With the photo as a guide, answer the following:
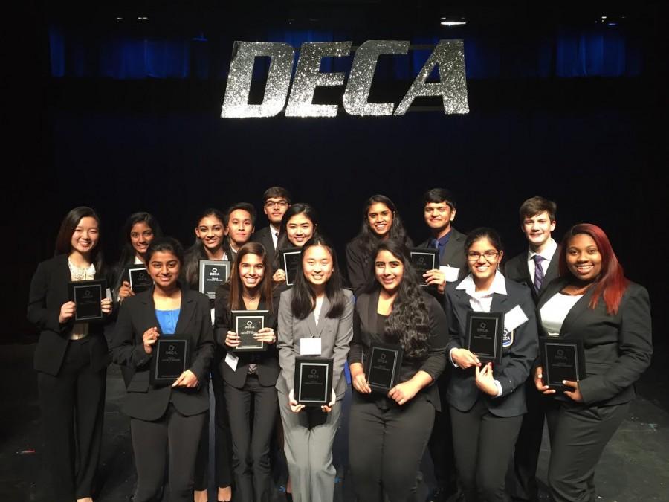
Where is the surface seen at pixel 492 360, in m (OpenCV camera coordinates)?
(0.77, 0.53, 2.96)

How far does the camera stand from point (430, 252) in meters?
3.59

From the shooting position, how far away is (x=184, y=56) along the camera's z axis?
6.64m

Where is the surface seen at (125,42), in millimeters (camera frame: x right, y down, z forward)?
(-2266, -2270, 6586)

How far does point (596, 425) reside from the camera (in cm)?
292

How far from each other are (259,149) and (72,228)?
159 inches

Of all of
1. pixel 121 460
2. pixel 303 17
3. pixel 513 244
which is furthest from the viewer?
pixel 513 244

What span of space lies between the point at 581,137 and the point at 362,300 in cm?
501

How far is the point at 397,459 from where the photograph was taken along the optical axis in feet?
9.86

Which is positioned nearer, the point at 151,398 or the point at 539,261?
the point at 151,398

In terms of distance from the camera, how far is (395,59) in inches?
260

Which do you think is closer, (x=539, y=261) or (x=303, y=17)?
(x=539, y=261)

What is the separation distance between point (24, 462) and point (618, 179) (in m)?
6.68

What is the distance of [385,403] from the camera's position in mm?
3061

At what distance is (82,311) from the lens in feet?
11.1

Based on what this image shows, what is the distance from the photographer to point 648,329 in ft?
9.52

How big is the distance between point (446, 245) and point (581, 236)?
3.45 ft

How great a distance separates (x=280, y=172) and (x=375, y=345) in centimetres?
475

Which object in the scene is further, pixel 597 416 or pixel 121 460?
pixel 121 460

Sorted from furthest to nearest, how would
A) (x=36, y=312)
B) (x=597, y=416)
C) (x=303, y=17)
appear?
(x=303, y=17) > (x=36, y=312) > (x=597, y=416)

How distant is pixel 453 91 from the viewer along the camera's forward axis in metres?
6.39

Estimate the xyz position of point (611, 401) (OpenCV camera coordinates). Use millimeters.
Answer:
(1329, 721, 2908)

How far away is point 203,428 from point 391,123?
492 centimetres
